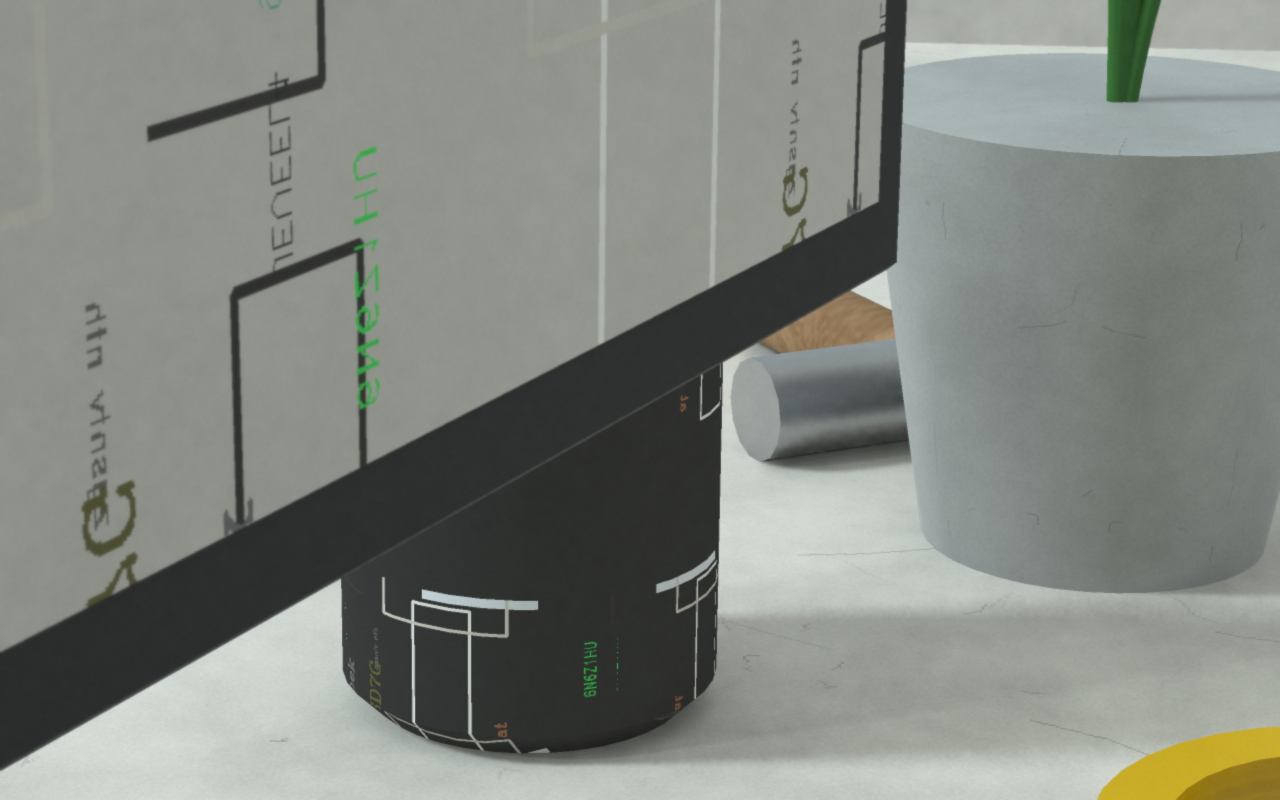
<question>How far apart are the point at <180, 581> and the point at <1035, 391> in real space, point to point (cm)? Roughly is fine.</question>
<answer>Around 41 centimeters.</answer>
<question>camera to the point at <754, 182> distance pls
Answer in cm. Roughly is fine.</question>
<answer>Around 39 centimeters.</answer>
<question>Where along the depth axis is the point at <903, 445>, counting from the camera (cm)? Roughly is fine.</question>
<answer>Around 79 centimeters.</answer>
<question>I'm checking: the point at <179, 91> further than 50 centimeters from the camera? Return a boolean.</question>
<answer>False</answer>
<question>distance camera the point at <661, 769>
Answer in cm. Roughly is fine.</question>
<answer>Around 59 centimeters.</answer>
